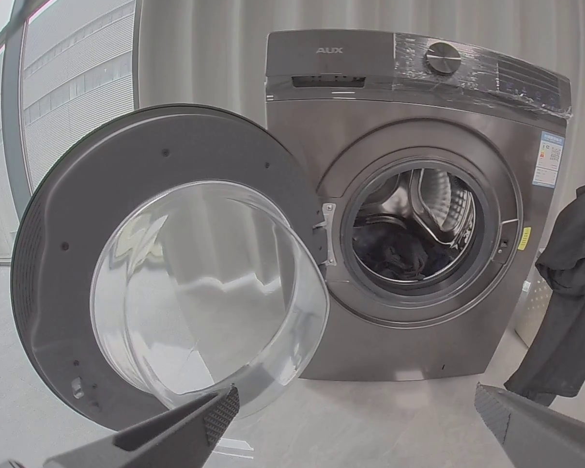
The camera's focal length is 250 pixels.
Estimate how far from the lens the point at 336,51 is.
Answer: 363 mm
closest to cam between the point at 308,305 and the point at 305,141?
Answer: The point at 308,305
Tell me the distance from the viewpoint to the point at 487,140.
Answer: 356 mm
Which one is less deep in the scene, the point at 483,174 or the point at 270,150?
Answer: The point at 270,150
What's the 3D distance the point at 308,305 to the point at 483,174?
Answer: 404 mm
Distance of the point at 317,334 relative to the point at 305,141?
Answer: 319 mm
